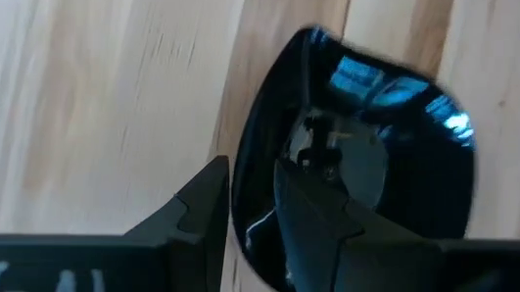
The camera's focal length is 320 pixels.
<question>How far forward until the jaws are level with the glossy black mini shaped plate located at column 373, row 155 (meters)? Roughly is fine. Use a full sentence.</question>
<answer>The remaining forward travel before the fingers are even with the glossy black mini shaped plate located at column 373, row 155 is 0.01 m.</answer>
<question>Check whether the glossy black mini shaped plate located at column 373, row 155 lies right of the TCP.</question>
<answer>yes</answer>
